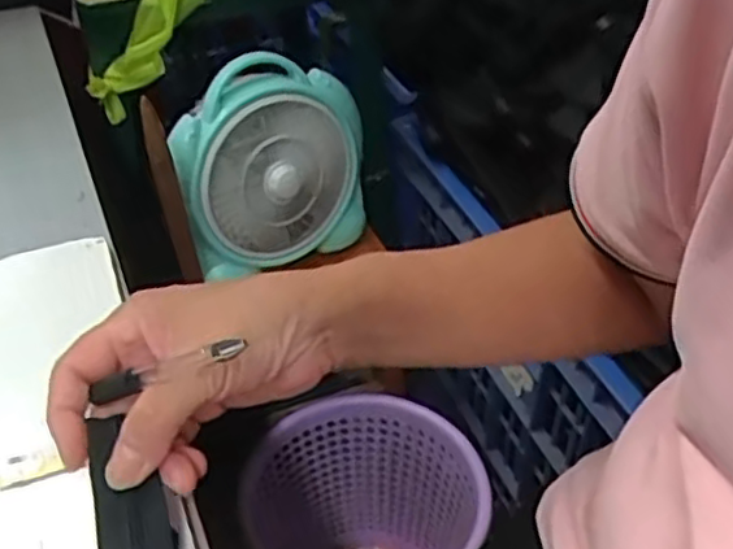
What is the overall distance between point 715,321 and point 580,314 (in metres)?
0.157

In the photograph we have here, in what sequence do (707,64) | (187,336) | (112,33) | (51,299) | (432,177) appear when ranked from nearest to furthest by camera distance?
(707,64), (187,336), (51,299), (112,33), (432,177)

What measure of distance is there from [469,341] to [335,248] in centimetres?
57.5

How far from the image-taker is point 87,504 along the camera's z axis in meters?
0.379

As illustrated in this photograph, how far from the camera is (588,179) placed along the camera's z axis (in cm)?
41.7

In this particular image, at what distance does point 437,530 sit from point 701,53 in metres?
0.917

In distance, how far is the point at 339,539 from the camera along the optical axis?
114.6 centimetres

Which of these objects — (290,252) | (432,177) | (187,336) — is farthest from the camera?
(432,177)

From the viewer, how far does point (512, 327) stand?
43.9cm

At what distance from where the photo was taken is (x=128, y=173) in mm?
1013

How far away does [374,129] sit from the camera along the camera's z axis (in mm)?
1065

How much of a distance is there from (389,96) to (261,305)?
30.48 inches

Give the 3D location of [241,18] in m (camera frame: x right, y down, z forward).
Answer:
(-0.135, -0.275, 0.901)

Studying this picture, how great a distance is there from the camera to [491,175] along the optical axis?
95.6 centimetres

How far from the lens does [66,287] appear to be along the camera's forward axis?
1.801ft

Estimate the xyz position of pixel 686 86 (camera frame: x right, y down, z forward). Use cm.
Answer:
(10.7, -6.3, 28.9)

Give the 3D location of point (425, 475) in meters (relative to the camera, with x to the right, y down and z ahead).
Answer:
(0.074, 0.254, 1.072)

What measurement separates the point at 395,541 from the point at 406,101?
1.940 feet

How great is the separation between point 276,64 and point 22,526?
0.610m

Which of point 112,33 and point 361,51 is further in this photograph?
point 361,51

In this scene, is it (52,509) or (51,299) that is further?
(51,299)

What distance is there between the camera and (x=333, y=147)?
3.117 ft

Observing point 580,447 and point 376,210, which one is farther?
point 376,210
